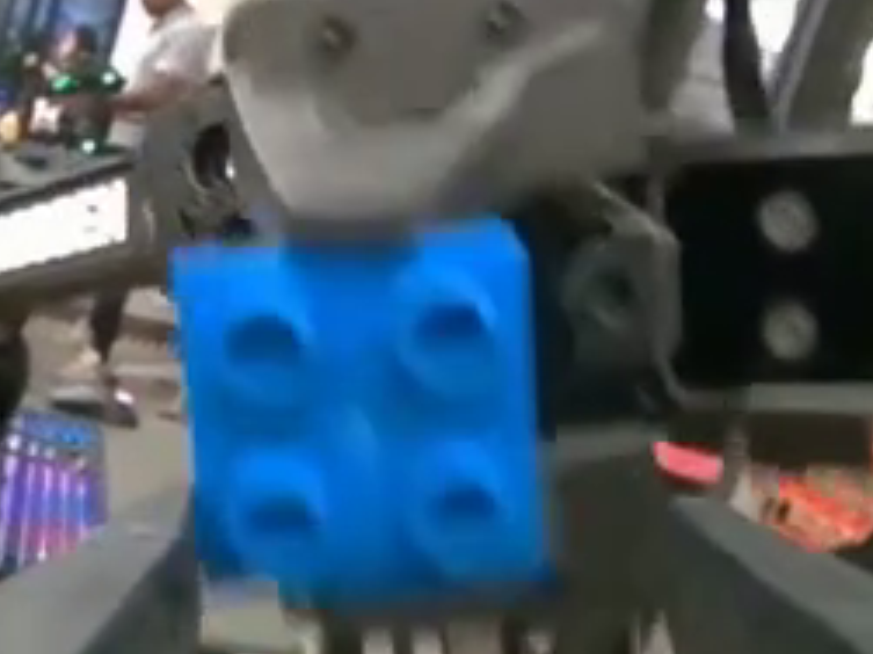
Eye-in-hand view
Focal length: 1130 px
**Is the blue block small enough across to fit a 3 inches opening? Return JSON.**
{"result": true}

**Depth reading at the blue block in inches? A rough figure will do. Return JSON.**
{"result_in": 4}

